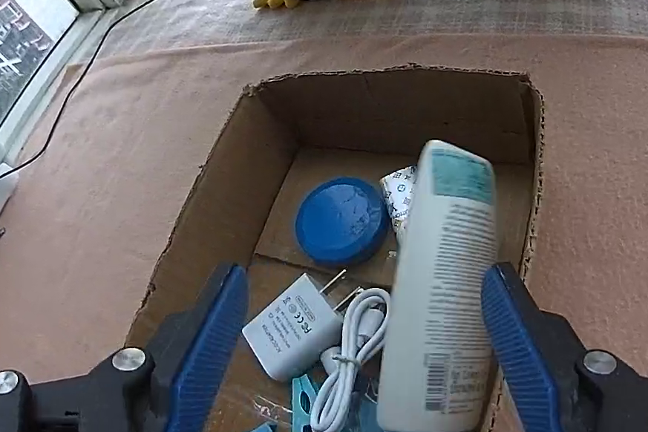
The real width of the blue cap at <342, 220> is roughly 4.9 cm.
